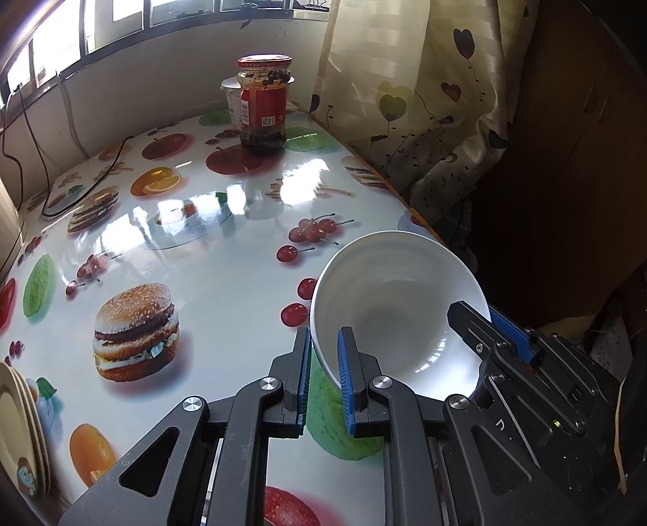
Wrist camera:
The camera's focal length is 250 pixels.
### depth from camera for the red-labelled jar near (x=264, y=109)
It's 25.3 cm away.

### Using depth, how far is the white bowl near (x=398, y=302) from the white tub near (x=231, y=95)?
Somewhere around 35.9 cm.

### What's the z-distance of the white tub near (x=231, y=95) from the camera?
28.4 cm from the camera.

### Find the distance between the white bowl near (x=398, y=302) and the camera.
It's roughly 16.6 cm from the lens.

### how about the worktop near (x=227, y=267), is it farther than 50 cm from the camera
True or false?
False

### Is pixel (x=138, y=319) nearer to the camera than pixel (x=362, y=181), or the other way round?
That's pixel (x=138, y=319).

